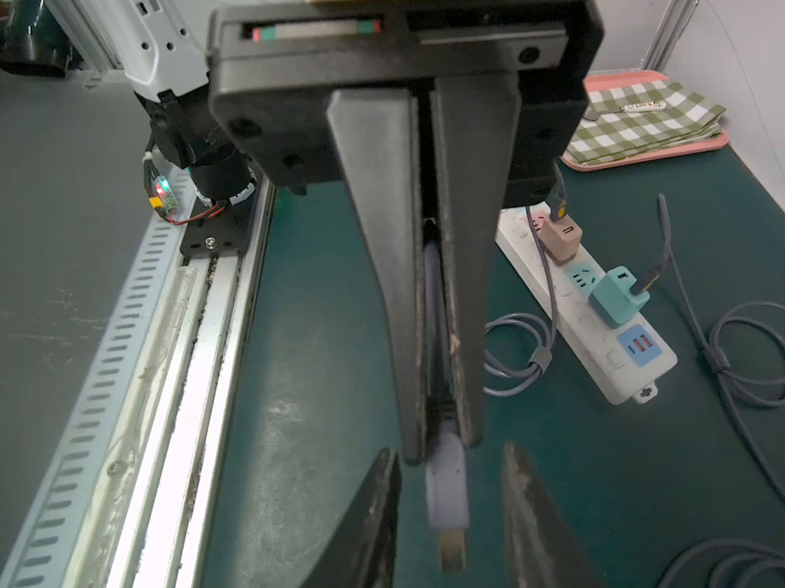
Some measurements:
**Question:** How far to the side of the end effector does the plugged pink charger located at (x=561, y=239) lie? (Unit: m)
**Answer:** right 0.119 meters

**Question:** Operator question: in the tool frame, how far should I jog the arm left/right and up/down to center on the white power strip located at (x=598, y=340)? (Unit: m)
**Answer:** right 0.153 meters, down 0.151 meters

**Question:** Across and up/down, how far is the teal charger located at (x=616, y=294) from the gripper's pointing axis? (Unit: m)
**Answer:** right 0.164 meters, down 0.102 meters

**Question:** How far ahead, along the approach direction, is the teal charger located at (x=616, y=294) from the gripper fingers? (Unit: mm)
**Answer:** 248 millimeters

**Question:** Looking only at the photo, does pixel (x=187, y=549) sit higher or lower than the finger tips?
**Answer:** lower

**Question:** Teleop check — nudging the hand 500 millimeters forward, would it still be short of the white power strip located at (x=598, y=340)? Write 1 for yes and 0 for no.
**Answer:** 0

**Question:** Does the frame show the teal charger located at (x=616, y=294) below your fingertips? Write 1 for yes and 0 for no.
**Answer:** 0

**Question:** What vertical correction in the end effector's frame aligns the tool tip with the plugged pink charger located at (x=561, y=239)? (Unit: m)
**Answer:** down 0.069 meters

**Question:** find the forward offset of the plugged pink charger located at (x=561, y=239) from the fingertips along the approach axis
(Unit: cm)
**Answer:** 29.8 centimeters

